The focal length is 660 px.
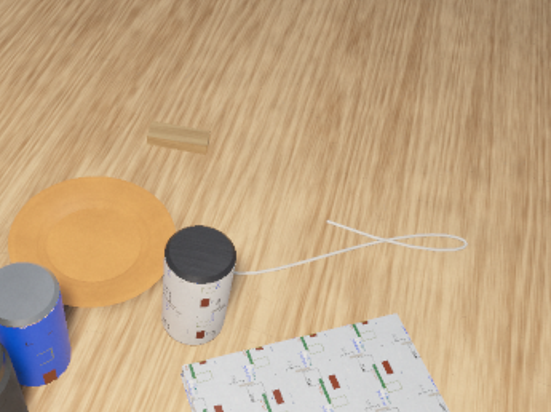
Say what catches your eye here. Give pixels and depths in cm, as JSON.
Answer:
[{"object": "block", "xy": [178, 138], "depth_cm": 83.4}, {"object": "can", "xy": [197, 283], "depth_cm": 57.3}]

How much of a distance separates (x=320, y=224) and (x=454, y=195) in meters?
0.19

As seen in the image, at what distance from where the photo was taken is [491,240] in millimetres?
824

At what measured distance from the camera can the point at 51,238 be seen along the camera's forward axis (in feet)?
2.35

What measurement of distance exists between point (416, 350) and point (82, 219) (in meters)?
0.39

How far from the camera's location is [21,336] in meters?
0.53

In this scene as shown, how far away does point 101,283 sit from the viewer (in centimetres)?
68.6

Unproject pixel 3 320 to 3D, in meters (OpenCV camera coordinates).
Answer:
(-0.221, 0.093, 0.515)

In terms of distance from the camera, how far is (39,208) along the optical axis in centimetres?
72.9

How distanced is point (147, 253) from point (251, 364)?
0.585 feet

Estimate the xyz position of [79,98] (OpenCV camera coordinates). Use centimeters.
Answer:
(-26.3, -14.4, 87.5)

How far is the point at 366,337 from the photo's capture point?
2.221ft

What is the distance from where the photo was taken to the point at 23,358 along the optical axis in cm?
55.7

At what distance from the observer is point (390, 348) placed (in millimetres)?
673
